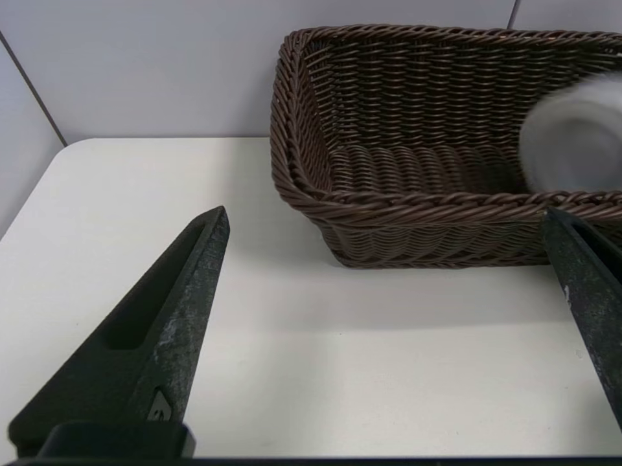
How far away from the viewer does the tabletop at 299,362 sit? I need it in inches. Tell me briefly. Somewhere near 10.4 in.
How far away from the viewer does the surface at 243,154 sit? I need it in inches. Tell me briefly. Somewhere near 15.6 in.
How far away from the viewer does the surface at 181,364 sit? I need it in inches. Tell me briefly. Somewhere near 3.4 in.
How far away from the viewer does the surface at 124,66 sit? I need it in inches. Tell me briefly. Somewhere near 14.4 in.
How far away from the viewer does the surface at 64,379 sit? I need it in inches. Tell me briefly. Somewhere near 2.7 in.
How far away from the viewer does the surface at 39,204 sit? I need it in inches. Tell me briefly. Somewhere near 14.2 in.
